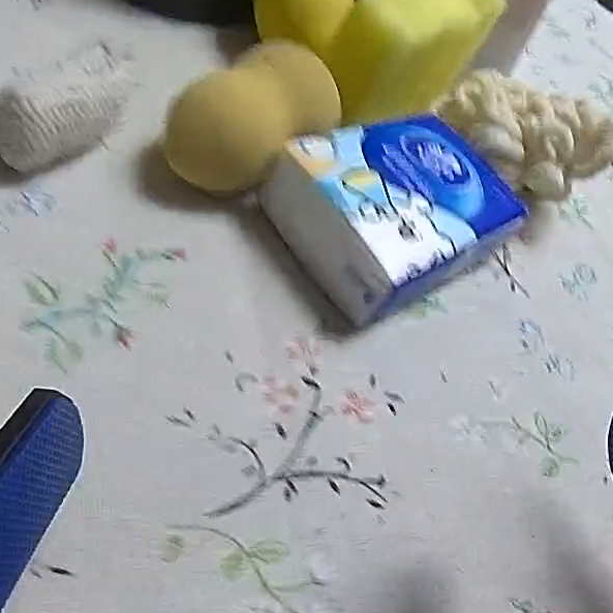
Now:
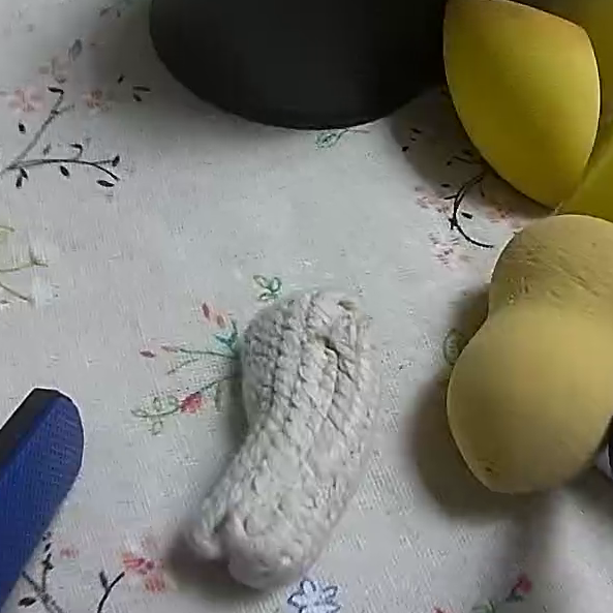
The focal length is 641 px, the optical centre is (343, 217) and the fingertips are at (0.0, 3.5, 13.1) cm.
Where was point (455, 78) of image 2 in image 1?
out of view
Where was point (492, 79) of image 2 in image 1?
out of view
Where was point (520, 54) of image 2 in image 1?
out of view
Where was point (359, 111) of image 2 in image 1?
[203, 15]
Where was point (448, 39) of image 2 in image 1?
out of view
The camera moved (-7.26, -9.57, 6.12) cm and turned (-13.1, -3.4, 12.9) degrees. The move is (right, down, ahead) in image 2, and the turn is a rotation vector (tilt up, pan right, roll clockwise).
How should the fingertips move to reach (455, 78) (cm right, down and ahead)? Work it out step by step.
In image 1: out of view, so can't triangulate
Depth ≈ 15.5 cm
Right of the camera ≈ 2.8 cm
Down from the camera ≈ -3.5 cm
Offset = (right, down, depth) - fingertips = (2.8, -3.5, 15.5) - (0.0, 3.5, 13.1) = (2.8, -7.0, 2.4) cm
If I closed now, would that point be between the fingertips? no
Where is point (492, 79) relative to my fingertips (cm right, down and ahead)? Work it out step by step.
In image 1: out of view, so can't triangulate
Depth ≈ 14.6 cm
Right of the camera ≈ 3.5 cm
Down from the camera ≈ -3.3 cm
Offset = (right, down, depth) - fingertips = (3.5, -3.3, 14.6) - (0.0, 3.5, 13.1) = (3.5, -6.8, 1.5) cm
If I closed now, would that point be between the fingertips? no
